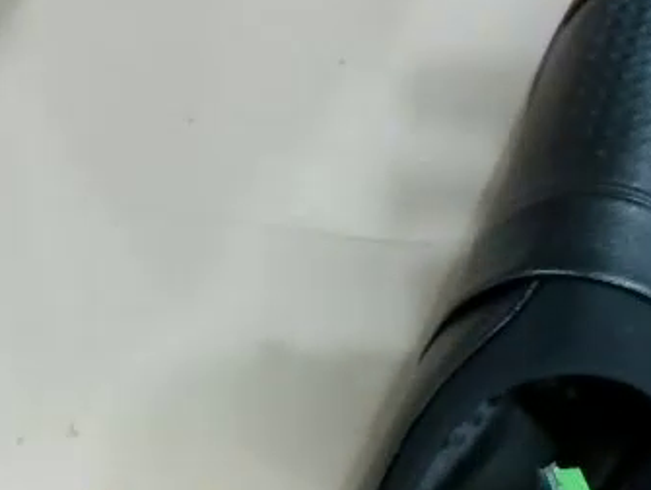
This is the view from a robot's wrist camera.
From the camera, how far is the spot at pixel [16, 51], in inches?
9.3 in
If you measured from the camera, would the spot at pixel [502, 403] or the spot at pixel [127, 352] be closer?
the spot at pixel [502, 403]
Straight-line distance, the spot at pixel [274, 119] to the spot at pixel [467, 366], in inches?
4.7 in
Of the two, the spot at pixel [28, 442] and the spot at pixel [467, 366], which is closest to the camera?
the spot at pixel [467, 366]
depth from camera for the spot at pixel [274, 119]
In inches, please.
8.9 in
